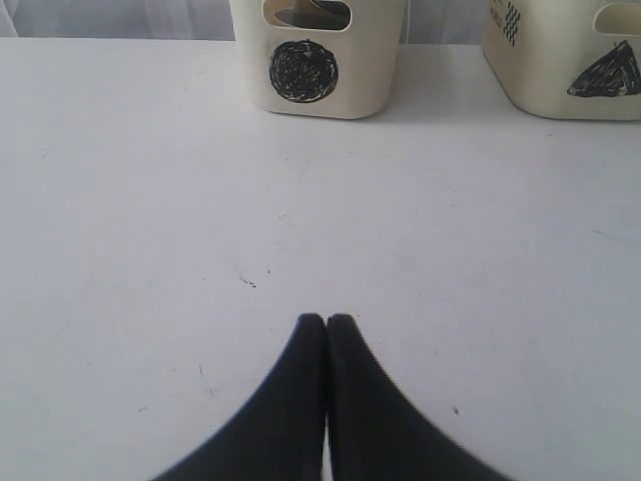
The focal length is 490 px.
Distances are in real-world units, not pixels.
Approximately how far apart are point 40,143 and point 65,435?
12.23 inches

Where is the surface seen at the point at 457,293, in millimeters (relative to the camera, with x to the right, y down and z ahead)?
(91, 49, 325)

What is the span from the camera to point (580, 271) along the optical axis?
34.5 cm

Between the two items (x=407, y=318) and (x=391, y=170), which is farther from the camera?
(x=391, y=170)

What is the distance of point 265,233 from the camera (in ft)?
1.207

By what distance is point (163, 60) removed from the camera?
621 mm

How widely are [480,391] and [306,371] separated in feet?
0.694

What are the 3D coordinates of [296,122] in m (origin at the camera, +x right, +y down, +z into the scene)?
(-0.022, -0.098, 0.504)

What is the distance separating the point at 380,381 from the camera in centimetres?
8.6

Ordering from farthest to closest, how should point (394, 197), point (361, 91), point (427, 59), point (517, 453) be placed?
point (427, 59), point (361, 91), point (394, 197), point (517, 453)

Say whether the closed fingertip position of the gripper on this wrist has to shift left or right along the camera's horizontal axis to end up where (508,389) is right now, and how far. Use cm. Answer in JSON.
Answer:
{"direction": "right", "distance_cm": 10.1}

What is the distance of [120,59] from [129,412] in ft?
1.628

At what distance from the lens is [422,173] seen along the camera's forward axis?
1.433 ft

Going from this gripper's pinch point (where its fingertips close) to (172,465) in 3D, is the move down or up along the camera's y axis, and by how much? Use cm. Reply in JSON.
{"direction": "down", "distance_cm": 8.5}

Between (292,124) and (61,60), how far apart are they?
0.330 m

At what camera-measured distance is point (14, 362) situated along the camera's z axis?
277 mm

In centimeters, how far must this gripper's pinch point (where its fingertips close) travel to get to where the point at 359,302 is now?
20.0

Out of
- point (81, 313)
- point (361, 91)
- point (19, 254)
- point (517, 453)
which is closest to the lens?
point (517, 453)

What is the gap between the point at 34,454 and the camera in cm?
23.7

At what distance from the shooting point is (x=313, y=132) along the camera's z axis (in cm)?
48.9

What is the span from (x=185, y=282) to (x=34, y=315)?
9.0cm

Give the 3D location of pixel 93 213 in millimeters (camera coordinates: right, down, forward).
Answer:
(-173, -3, 382)

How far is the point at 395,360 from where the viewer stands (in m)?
0.282

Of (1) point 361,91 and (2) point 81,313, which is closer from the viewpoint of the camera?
(2) point 81,313

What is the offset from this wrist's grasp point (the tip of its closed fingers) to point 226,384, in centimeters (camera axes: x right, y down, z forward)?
(-5.1, 5.8, 14.8)

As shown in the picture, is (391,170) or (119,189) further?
(391,170)
